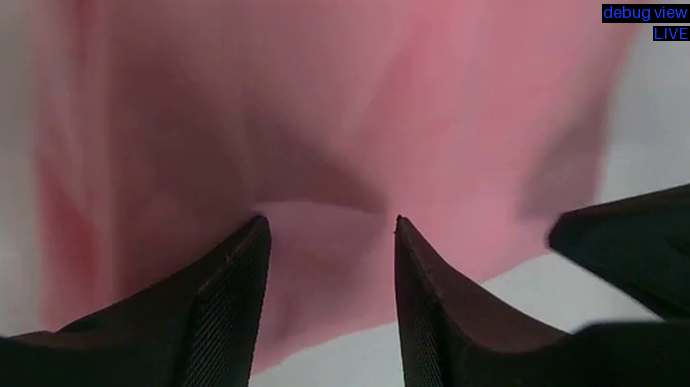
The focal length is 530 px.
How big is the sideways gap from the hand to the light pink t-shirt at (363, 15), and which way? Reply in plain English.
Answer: Estimate: 1.0 cm right.
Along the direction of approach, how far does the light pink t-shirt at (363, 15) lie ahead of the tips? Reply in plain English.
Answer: It's 4.4 cm.
